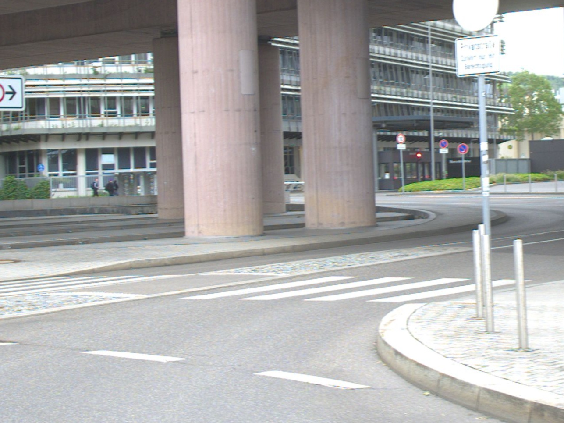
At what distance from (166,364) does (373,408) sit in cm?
383

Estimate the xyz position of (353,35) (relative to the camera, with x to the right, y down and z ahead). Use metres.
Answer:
(1.98, -4.83, 41.34)

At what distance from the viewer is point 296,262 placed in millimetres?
29315

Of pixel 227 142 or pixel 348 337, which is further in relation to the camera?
pixel 227 142

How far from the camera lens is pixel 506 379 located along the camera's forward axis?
1086 centimetres

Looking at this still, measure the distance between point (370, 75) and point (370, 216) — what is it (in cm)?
390

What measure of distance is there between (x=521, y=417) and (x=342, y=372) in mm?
3605

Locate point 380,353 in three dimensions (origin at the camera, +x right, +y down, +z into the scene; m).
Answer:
(0.95, 1.35, 14.45)

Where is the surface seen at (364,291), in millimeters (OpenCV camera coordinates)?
(1228, 1181, 22391)

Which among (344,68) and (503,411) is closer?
(503,411)

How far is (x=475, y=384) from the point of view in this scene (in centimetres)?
1073

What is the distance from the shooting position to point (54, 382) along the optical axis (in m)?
13.1

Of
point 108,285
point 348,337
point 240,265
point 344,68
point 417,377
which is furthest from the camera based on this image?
point 344,68

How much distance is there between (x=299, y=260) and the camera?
2967cm

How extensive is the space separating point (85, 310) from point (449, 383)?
10.4 metres

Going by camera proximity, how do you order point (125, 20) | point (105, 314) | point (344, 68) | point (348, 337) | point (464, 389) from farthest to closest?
1. point (125, 20)
2. point (344, 68)
3. point (105, 314)
4. point (348, 337)
5. point (464, 389)

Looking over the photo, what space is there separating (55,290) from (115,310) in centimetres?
417

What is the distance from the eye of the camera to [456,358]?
40.1 ft

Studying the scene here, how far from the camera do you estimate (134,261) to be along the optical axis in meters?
30.9

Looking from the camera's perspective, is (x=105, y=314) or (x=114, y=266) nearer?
(x=105, y=314)

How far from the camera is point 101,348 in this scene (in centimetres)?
1623

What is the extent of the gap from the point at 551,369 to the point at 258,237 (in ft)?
87.0

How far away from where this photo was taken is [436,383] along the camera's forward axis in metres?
11.4
